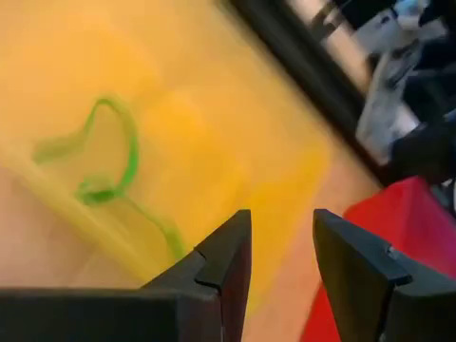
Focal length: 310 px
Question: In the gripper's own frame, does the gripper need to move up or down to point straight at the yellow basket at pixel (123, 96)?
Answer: up

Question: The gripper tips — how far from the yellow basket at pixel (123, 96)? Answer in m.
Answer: ~0.145 metres

